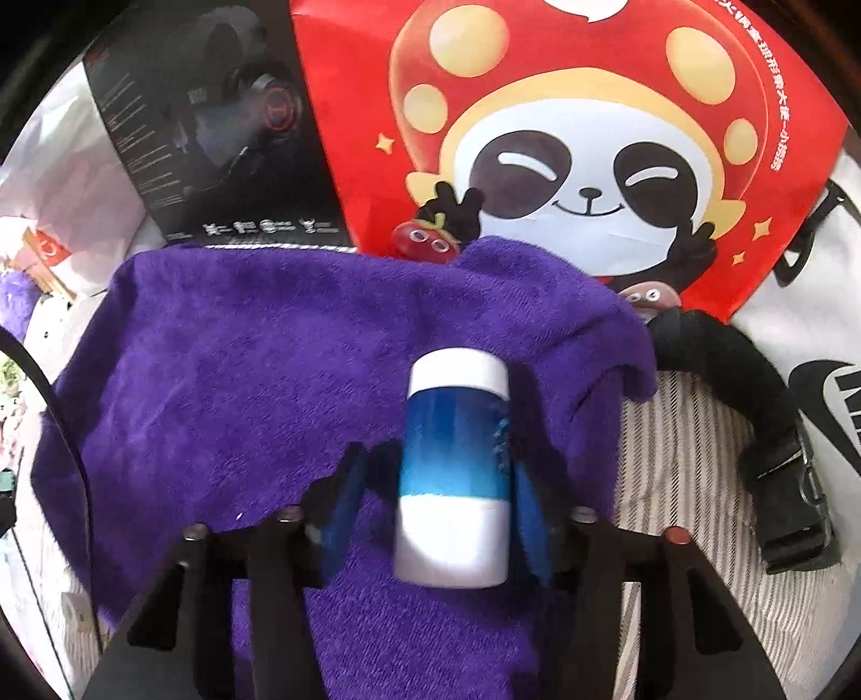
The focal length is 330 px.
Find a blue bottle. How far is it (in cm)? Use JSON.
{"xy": [456, 470], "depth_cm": 9.2}
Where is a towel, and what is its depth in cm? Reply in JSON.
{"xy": [219, 382], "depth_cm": 14.6}
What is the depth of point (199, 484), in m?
0.120
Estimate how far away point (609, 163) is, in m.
0.091
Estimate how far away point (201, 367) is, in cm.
15.1
